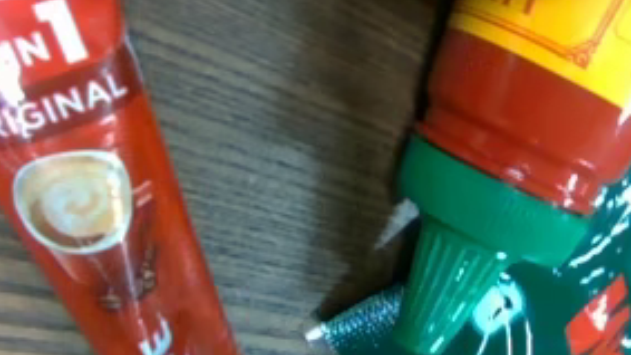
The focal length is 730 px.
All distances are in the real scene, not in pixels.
The Euclidean distance from pixel (319, 119) to pixel (605, 340) measures 12 cm.
The estimated depth of pixel (605, 340) from the camera is 21 cm.
The depth of pixel (36, 347) is 13 cm.
Pixel (36, 347) and pixel (264, 199) sit about 5 cm from each other.
Looking through the camera, pixel (268, 157) is about 14 cm away.
